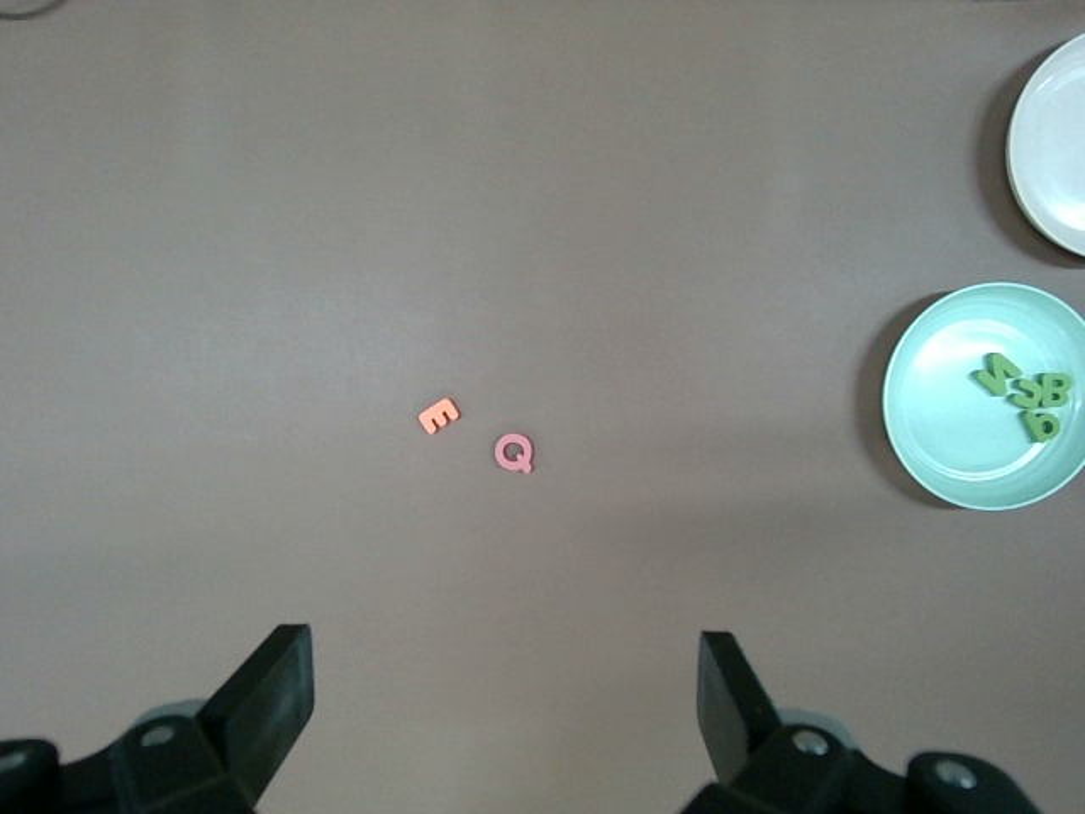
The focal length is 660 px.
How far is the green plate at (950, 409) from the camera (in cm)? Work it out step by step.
True size ≈ 19.7 cm
Opposite edges: (983, 284), (983, 509)
Size in pixels = 509 - 284 = 225 px
Distance = focal length * true size / size in pixels = 660 * 19.7 / 225 = 57.8 cm
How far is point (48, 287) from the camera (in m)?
0.583
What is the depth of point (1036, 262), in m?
0.586
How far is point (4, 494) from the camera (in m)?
0.592
